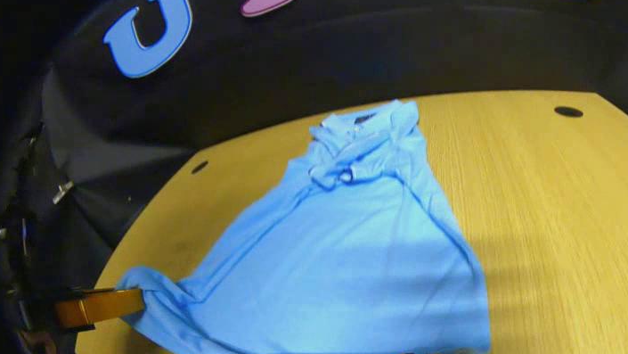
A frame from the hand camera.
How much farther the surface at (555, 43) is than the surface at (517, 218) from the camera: 154 mm.
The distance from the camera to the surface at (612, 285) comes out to 103 mm.
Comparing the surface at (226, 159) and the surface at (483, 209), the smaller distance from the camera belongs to the surface at (483, 209).
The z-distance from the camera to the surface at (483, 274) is 172 mm.
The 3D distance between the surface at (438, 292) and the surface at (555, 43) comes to 579 mm.
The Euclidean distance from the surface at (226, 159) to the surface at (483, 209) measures 584 mm.
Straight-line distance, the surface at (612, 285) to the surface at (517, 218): 113 mm.
